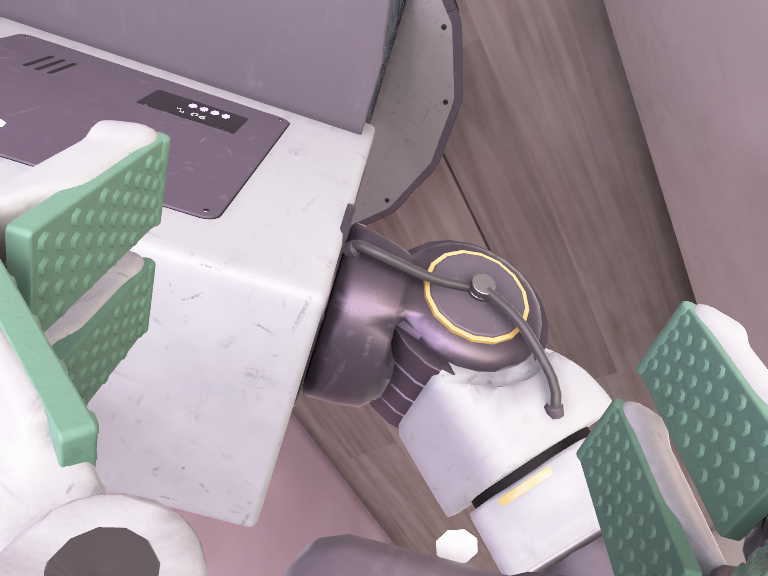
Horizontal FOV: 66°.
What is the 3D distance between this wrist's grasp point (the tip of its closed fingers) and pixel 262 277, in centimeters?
15.3

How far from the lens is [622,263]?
1.36 meters

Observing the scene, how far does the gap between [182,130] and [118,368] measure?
163mm

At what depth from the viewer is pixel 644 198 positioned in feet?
4.18

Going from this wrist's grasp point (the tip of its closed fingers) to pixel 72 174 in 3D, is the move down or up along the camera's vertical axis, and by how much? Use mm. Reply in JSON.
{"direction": "up", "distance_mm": 24}

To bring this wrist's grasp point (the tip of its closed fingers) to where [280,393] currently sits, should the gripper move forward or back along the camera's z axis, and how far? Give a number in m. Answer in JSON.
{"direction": "forward", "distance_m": 0.172}

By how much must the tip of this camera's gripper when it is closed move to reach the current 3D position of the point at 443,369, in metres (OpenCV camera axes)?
(0.030, 0.040, 0.197)

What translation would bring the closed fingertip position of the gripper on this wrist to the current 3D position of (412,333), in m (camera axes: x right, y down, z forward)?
(0.013, 0.020, 0.201)

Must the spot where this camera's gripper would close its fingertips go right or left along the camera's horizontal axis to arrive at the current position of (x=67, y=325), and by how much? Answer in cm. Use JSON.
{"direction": "left", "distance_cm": 6.1}

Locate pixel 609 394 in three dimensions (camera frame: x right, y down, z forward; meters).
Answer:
(0.596, 0.282, 1.558)

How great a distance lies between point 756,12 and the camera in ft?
1.70

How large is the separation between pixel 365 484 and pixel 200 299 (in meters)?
1.64

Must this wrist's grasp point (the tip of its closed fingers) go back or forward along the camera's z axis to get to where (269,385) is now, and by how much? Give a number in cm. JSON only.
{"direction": "forward", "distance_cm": 17.0}

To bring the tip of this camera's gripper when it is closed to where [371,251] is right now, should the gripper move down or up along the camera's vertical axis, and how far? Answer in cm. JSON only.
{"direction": "up", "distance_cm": 2.7}

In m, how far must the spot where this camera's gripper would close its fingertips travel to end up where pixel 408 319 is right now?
0.20

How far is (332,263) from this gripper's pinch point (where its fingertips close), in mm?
175

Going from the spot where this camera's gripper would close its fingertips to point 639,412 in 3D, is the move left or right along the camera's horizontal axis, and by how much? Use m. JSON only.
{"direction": "right", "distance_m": 0.056}

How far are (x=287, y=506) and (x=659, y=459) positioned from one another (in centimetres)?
148.4

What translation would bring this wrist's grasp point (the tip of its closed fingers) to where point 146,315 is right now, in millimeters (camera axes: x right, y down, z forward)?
(-59, 0, 2)

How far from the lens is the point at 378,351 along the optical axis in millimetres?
336
